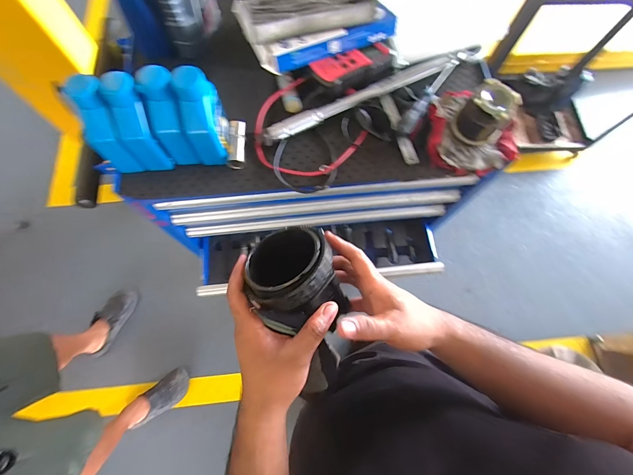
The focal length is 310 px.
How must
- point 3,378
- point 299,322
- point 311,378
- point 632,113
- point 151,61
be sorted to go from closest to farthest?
point 299,322
point 311,378
point 151,61
point 3,378
point 632,113

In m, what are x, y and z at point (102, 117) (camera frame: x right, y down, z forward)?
(-0.297, -0.167, 0.425)

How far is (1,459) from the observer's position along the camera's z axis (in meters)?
0.518

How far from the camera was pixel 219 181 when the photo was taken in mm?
515

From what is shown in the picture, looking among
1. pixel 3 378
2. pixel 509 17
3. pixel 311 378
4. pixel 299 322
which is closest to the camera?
pixel 299 322

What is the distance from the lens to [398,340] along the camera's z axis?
0.984ft

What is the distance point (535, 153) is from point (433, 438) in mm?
1977

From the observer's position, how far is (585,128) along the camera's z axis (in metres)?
1.744

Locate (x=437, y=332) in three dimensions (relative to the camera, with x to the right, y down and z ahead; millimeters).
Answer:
(125, 97, 315)

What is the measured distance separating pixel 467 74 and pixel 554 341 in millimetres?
1460

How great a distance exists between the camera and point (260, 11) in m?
0.528

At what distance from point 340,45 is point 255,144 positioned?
0.752 feet

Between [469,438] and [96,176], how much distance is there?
682mm

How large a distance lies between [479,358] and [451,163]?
0.325 m

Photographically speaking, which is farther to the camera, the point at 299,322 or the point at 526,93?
the point at 526,93

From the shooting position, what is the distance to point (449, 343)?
1.046ft

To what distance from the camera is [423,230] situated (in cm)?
81.0

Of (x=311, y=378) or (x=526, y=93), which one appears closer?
(x=311, y=378)

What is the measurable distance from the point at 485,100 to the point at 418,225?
0.389 metres

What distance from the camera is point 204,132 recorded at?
1.452 ft

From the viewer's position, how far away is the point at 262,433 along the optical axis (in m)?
0.284

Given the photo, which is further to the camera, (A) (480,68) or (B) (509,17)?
(B) (509,17)

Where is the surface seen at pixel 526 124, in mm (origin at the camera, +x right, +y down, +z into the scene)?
(1193, -643, 1735)
